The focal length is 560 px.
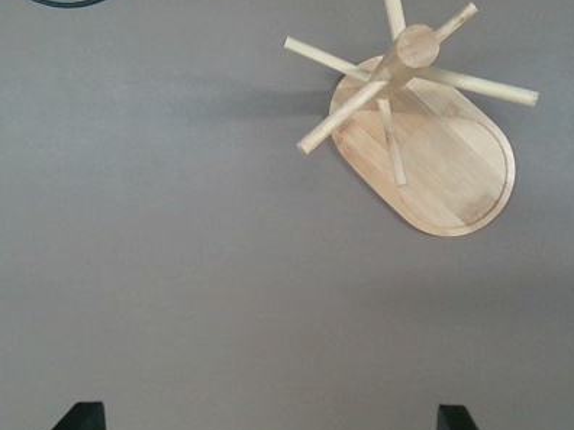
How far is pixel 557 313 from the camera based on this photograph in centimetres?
60.9

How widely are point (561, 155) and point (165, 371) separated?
496 mm

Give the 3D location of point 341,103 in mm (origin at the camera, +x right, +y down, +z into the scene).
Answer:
(57, -117, 590)

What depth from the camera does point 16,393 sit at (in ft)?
2.12

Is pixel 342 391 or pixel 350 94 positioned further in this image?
pixel 342 391

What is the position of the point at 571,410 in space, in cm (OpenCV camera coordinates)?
(32.3, 22.2, 61.8)

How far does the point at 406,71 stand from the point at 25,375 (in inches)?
21.84

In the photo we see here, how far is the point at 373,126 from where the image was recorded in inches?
23.23

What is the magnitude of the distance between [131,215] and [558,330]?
19.29 inches

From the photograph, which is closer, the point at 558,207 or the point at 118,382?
the point at 558,207

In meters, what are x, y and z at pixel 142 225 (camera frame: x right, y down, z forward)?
(-0.157, 0.011, 0.621)

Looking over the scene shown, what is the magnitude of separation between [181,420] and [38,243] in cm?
25.6

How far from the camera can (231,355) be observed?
63.1 cm

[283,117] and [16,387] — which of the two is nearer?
[283,117]

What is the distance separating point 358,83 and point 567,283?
317mm

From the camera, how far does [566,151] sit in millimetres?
591

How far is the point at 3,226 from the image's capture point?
2.061 ft

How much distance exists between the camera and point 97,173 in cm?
61.8

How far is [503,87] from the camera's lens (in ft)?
1.14

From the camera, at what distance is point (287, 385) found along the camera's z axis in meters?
0.63
